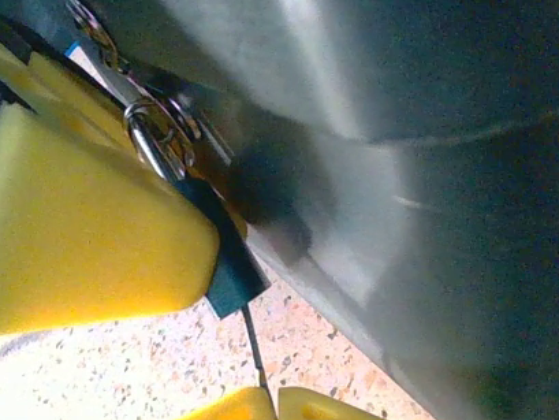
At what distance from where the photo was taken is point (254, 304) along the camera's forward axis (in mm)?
186

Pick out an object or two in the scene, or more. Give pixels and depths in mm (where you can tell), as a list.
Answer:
- painted tin (446, 153)
- key (257, 361): 165 mm
- padlock (201, 197): 96 mm

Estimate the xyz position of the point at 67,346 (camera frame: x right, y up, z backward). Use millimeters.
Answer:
(-104, -67, -258)

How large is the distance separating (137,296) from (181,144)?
0.104 feet

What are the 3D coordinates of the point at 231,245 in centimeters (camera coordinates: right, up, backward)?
(-0.9, -0.6, -9.5)

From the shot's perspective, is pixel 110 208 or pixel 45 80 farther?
pixel 45 80

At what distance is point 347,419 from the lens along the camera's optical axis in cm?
7.6

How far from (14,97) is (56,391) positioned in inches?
8.21

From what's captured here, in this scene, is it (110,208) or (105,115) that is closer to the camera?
(110,208)

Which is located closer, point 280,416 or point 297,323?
point 280,416

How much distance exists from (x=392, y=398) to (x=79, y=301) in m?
0.088

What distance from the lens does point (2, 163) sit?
7.0 cm

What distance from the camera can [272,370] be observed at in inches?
6.53

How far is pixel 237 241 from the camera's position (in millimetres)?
97

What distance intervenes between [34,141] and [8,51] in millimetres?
50

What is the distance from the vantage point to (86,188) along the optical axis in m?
0.076

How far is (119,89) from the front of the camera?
4.88 inches

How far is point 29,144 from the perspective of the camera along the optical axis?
0.071m
